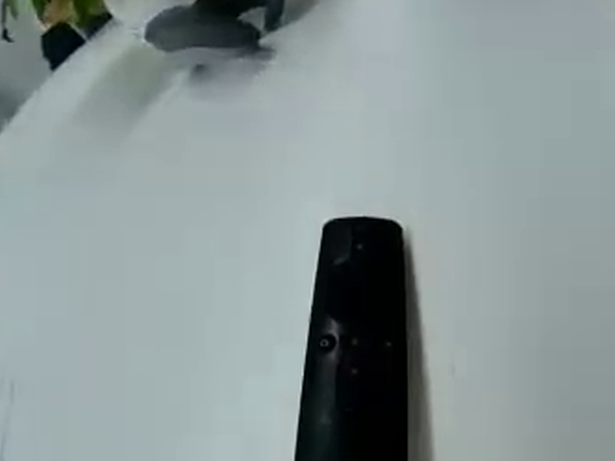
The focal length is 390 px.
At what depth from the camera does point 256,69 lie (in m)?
0.343

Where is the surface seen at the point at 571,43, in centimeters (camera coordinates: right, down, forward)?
(22.2, -17.7, 26.0)

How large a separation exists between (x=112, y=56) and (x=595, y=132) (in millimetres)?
706

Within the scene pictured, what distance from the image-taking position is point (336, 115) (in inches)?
10.34

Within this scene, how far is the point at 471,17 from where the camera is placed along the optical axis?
316mm

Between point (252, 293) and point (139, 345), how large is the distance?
0.073 m

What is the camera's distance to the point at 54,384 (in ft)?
0.666

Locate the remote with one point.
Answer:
(351, 391)

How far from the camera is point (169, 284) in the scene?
21.7cm

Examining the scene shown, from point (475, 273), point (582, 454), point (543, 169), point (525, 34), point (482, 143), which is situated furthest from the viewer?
point (525, 34)

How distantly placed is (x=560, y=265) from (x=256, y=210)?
6.55 inches

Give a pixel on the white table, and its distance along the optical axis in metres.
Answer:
(610, 297), 0.137 metres

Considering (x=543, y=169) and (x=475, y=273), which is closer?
(x=475, y=273)

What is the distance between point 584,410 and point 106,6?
601mm

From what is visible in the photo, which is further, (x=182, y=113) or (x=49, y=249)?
(x=182, y=113)

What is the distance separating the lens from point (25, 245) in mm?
313

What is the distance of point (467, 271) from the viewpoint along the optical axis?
0.548ft

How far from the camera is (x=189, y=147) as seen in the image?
29.5 cm

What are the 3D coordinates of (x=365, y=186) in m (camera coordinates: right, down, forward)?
(0.032, -0.025, 0.216)
